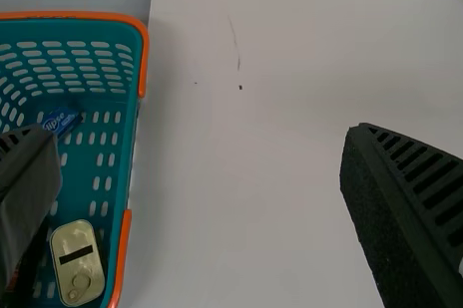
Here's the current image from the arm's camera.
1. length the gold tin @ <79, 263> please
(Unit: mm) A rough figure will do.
101
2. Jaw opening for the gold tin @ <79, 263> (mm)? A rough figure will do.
58
